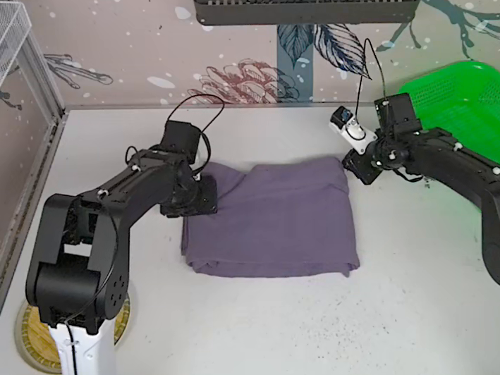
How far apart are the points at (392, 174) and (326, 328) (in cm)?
30.4
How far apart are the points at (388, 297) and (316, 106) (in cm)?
53.2
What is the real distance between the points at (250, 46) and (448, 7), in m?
0.439
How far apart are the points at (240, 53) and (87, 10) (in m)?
0.346
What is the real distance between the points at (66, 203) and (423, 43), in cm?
89.0
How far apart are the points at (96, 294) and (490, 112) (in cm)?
98.6
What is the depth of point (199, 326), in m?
0.899
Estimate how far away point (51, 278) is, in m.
0.546
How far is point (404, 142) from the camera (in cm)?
82.4
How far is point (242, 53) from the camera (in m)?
1.197
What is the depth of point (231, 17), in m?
0.950
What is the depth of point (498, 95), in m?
1.176
